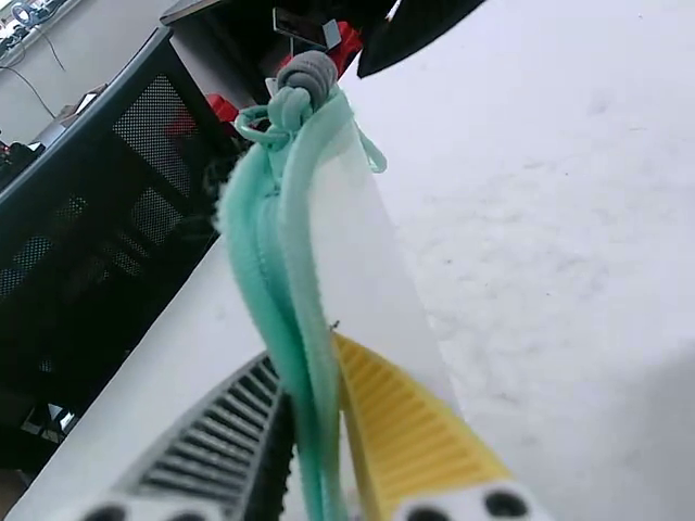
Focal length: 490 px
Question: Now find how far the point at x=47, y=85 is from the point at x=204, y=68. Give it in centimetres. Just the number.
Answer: 58.1

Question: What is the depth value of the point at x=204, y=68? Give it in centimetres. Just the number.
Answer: 203.4

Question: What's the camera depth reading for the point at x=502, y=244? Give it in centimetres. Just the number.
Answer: 35.7

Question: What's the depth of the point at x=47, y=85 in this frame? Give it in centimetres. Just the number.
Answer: 175.9

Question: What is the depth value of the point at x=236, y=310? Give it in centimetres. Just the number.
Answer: 49.8

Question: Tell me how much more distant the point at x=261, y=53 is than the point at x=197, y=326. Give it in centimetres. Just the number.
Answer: 148.1

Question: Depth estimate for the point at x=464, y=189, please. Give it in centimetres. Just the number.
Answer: 41.6

